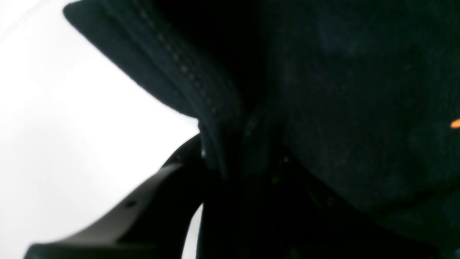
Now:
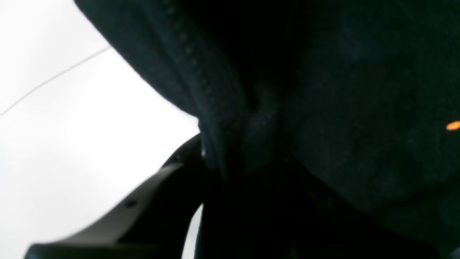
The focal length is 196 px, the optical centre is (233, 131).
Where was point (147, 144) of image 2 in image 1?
[119, 89]
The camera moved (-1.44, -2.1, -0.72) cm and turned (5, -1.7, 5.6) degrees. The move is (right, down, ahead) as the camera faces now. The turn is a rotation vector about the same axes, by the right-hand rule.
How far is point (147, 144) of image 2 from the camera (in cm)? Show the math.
Match in image 1: (119, 89)
Lens distortion: small
Without the rotation = (119, 89) rotated by (-5, 1.7, -5.6) degrees = (125, 118)
Parallax in y = 118 − 144 = -26 px
Pixels from centre = 118 − 131 = -13 px
Depth = (focal length × move down − pixels from centre × move ahead) ÷ parallax = (196 × (-2.1) − (-13) × (-0.72)) ÷ (-26) = (-411.6 − 9.36) ÷ (-26) = -420.96 ÷ (-26) = 16.2 cm
